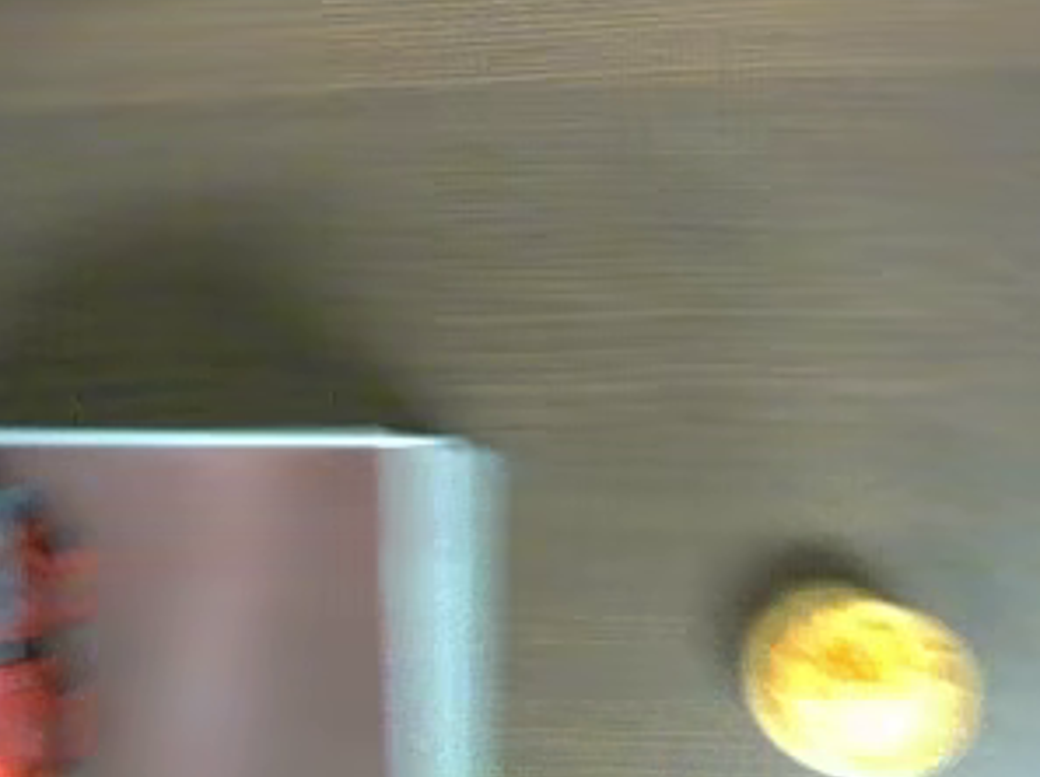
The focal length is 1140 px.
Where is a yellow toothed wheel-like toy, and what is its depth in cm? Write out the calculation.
Position in the image: (863, 680)
Edges: (828, 770), (892, 604)
Apparent size = √((892 - 828)² + (770 - 604)²) = 178 px
Physical size ≈ 5.1 cm
Distance from the camera = focal length × physical size / apparent size = 1140 × 5.1 / 178 = 32.7 cm
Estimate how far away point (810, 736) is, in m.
0.32
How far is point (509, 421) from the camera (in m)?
0.35
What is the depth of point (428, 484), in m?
0.35
